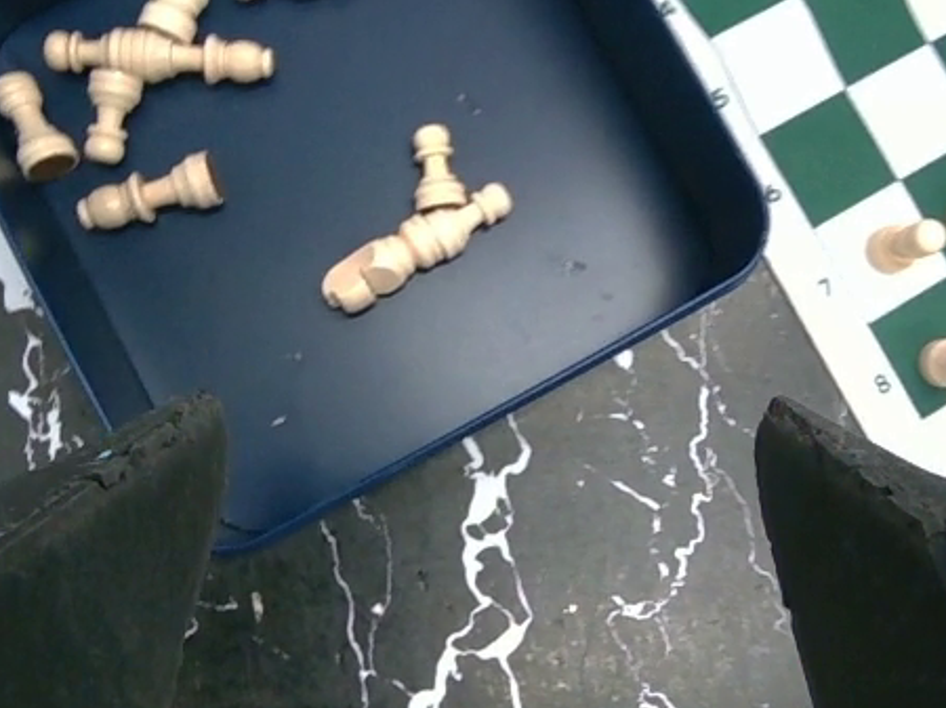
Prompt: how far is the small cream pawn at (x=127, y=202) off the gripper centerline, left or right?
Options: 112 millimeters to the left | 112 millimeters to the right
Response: 112 millimeters to the left

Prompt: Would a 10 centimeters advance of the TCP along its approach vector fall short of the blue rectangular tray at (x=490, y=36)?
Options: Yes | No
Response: Yes

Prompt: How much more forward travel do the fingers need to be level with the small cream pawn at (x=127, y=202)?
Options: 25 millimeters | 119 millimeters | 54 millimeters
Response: 119 millimeters

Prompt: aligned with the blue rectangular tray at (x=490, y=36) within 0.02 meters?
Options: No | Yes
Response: No

